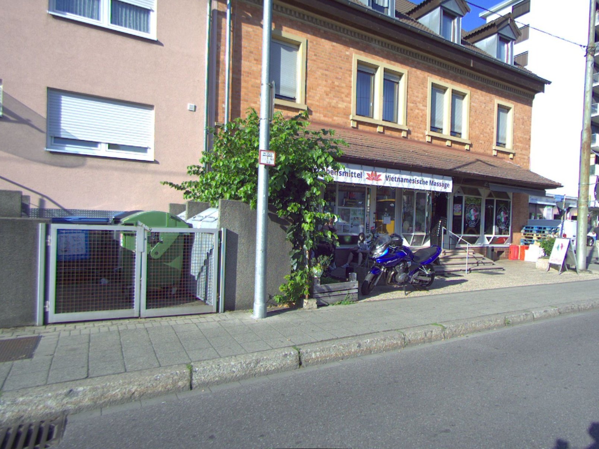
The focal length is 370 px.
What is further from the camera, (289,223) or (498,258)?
(498,258)

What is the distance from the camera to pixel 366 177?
10.3 metres

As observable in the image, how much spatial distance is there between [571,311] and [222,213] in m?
6.71

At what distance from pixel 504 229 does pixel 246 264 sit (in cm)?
1440

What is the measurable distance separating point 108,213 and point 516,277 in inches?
415

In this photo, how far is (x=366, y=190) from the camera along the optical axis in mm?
12139

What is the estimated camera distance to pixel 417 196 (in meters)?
13.3

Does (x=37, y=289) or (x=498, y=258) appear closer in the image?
(x=37, y=289)

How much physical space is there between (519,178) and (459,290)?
8.11m

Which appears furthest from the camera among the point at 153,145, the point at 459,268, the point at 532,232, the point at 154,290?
the point at 532,232

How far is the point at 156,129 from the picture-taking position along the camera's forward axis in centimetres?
909

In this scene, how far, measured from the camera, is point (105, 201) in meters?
8.57

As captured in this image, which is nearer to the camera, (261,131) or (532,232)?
(261,131)

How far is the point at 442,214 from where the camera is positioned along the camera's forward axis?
14178 mm

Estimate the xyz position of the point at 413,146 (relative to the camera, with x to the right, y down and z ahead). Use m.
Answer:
(3.93, -2.57, 12.53)

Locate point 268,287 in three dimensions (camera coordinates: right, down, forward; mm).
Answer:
(-505, 985, 6014)

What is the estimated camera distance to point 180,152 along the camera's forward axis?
9.33 m

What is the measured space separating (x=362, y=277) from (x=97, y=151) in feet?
21.5

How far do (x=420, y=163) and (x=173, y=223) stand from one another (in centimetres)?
775

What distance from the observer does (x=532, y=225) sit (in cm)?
1572

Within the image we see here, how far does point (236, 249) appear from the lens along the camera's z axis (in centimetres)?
566

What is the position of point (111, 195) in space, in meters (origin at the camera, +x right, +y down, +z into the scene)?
(-4.33, -0.65, 8.66)

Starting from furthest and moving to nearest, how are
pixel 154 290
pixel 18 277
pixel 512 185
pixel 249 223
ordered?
pixel 512 185
pixel 154 290
pixel 249 223
pixel 18 277
